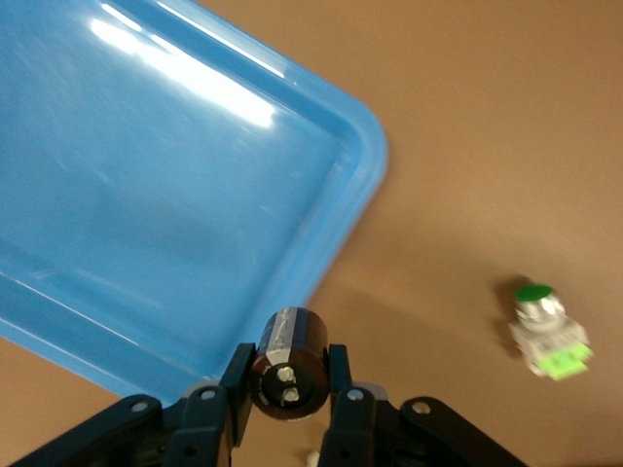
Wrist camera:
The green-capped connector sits 26.5 cm from the camera.
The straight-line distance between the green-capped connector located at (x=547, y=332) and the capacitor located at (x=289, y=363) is 21.7 cm.
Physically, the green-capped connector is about 7.0 cm in length.
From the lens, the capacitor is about 13.7 cm away.
